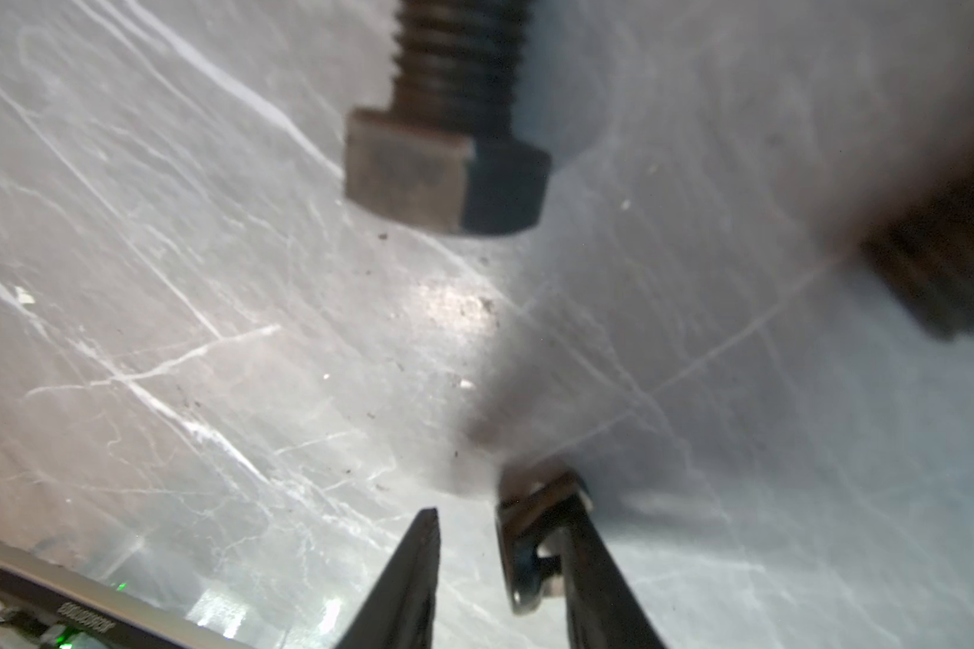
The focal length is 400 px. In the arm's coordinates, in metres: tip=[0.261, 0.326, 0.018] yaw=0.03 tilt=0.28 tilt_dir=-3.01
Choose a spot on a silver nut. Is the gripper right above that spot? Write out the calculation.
Silver nut: at (523, 552)
Spot straight below the gripper: (504, 533)
Gap right in the picture ≈ 0.006 m
Gap up in the picture ≈ -0.001 m
Picture right, in the arm's axes = (cos(yaw), sin(yaw)) = (cos(0.03), sin(0.03)) = (1.000, 0.030)
Picture up, in the arm's axes = (-sin(yaw), cos(yaw)) = (-0.030, 1.000)
Move = gap right * picture right + gap up * picture up = 0.006 * (1.000, 0.030) + (-0.001) * (-0.030, 1.000) = (0.006, -0.001) m
Target = tip + move = (0.261, 0.326) + (0.006, -0.001) = (0.267, 0.325) m
Distance to move = sqrt(0.006^2 + (-0.001)^2) = 0.006 m
Lined up (within 0.02 m)? 0.006 < 0.02, so yes
